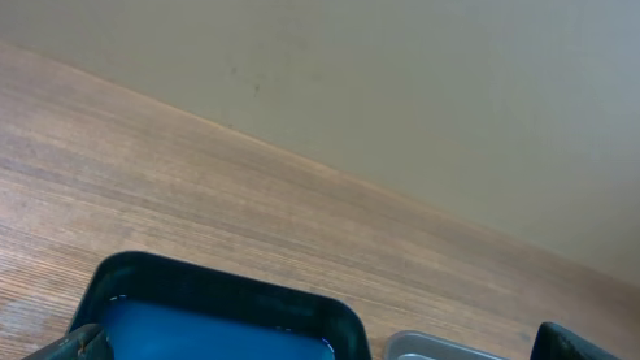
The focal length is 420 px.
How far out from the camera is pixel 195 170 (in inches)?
18.72

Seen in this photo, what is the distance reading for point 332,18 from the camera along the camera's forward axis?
53.9cm

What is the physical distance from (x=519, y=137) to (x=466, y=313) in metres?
0.30

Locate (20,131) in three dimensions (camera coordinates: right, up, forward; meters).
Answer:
(-0.286, 0.046, 0.403)

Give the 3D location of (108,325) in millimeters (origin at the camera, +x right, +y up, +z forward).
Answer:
(-136, -93, 266)

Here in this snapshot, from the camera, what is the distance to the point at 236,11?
53.4 cm

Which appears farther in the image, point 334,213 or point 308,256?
point 334,213

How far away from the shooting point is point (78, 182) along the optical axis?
0.38 m

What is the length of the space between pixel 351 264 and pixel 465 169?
0.30 metres

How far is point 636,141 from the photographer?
62.9cm

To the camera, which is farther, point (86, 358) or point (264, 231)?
point (264, 231)

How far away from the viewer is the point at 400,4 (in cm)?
53.2

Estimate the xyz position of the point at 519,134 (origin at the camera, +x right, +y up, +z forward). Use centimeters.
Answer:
(29.5, 6.7, 62.1)

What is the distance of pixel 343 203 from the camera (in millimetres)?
561

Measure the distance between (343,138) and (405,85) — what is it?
0.12 m

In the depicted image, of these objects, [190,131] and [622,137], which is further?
[622,137]

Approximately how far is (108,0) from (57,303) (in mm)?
404

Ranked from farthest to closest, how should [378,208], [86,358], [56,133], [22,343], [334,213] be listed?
1. [378,208]
2. [334,213]
3. [56,133]
4. [22,343]
5. [86,358]

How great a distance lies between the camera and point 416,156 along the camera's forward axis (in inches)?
25.07

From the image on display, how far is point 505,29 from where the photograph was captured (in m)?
0.55

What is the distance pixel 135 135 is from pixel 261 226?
0.19 m

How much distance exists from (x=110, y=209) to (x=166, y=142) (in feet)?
0.50

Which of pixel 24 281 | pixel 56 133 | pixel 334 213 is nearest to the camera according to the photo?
pixel 24 281
